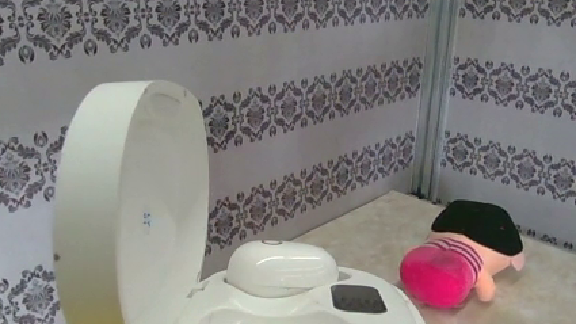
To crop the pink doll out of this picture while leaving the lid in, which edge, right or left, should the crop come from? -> Right.
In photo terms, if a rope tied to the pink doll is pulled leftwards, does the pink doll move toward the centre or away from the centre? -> Toward the centre.
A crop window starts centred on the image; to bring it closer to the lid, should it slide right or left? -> Left.
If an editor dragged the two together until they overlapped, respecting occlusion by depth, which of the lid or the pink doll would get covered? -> The pink doll.
